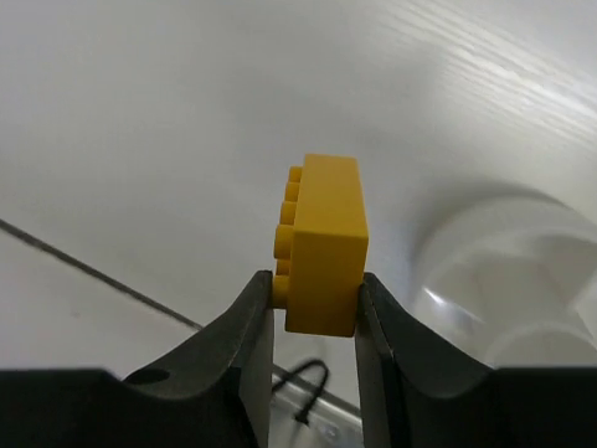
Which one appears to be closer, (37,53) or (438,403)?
(438,403)

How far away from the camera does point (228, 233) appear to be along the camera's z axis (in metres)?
0.404

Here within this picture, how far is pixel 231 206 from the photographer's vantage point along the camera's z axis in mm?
396

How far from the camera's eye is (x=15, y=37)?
15.51 inches

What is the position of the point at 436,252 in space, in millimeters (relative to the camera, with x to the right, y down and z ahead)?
(86, 18, 300)

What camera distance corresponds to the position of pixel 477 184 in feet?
1.133

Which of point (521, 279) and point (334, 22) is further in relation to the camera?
point (334, 22)

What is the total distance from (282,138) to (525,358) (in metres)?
0.222

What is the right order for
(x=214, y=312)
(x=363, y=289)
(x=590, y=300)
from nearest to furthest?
(x=363, y=289), (x=590, y=300), (x=214, y=312)

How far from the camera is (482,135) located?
33.4 centimetres

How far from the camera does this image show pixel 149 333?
0.449 m

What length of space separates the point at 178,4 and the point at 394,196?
8.36 inches

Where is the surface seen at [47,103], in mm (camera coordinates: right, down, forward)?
(-205, -99, 406)

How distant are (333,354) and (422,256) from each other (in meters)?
0.131

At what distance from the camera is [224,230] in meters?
0.404

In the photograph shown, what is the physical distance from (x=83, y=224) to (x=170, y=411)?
1.397ft

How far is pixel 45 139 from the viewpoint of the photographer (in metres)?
0.417

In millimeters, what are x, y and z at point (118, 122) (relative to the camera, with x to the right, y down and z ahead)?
(-144, -82, 396)

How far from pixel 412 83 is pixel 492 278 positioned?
14.3 cm

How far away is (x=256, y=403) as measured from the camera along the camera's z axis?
0.093 metres

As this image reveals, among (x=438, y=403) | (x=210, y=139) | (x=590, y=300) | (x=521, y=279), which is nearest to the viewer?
(x=438, y=403)
